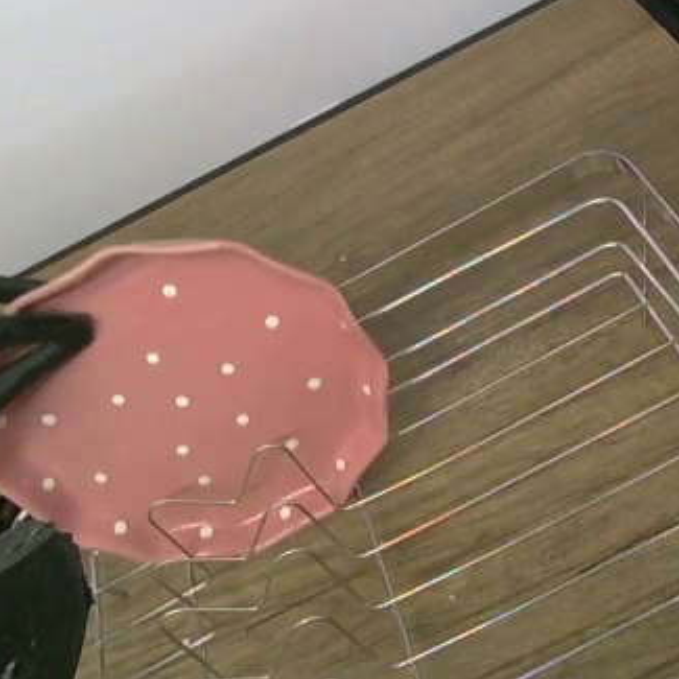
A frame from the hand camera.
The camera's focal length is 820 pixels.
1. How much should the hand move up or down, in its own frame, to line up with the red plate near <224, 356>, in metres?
The up/down move of the end effector in its own frame that lines it up with the red plate near <224, 356> is 0.136 metres down.
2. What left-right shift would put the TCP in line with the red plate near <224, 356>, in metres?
Taken left-right from the claw, the red plate near <224, 356> is located 0.115 metres left.
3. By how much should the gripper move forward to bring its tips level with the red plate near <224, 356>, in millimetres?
The fingertips would draw even with the red plate near <224, 356> after a forward move of 278 millimetres.
